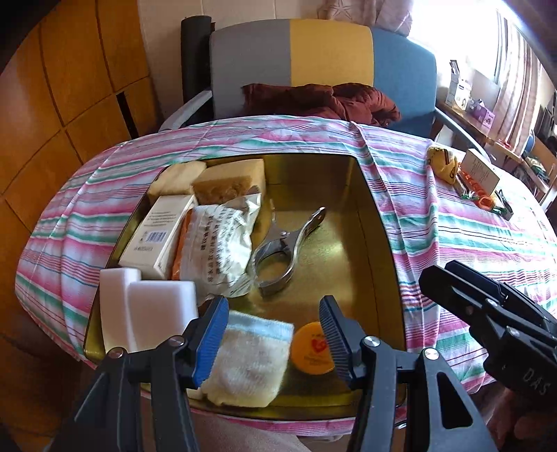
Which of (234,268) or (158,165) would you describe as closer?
(234,268)

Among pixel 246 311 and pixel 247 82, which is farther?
pixel 247 82

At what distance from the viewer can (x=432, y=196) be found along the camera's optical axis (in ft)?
0.80

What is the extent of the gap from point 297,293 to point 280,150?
0.836ft

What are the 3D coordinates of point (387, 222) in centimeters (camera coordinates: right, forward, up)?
(14.4, 24.3, 2.6)

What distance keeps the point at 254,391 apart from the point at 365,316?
0.12 m

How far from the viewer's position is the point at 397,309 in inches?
5.28

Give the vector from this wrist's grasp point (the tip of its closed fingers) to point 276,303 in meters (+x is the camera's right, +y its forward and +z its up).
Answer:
(0.003, 0.067, -0.022)

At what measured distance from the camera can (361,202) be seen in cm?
23.2

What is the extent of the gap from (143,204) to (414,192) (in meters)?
0.39

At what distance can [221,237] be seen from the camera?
0.16 m

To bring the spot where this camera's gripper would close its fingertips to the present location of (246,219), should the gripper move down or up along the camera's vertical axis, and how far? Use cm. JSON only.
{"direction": "up", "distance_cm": 5.5}

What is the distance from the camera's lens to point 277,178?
0.911 ft

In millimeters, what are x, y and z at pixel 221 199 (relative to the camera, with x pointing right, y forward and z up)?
(-56, 220, 47)

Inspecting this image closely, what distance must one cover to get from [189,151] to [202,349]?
1.328 ft

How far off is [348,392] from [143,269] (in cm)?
20.5

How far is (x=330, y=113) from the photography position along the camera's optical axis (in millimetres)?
520

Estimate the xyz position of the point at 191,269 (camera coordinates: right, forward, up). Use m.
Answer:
(-0.064, 0.156, -0.020)

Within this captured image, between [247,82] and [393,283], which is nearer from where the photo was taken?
[393,283]

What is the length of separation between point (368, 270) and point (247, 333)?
0.14 meters

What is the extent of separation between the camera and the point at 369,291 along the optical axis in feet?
0.63

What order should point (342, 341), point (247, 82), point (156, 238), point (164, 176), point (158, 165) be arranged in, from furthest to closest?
point (247, 82) → point (158, 165) → point (164, 176) → point (156, 238) → point (342, 341)

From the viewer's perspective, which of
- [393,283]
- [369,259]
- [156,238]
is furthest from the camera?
[369,259]

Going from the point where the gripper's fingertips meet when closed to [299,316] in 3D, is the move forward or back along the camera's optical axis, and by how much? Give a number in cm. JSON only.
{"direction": "forward", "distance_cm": 5.8}

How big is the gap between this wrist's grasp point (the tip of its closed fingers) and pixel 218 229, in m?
0.07

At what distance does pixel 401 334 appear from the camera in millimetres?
121

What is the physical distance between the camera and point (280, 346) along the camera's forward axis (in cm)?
13.2
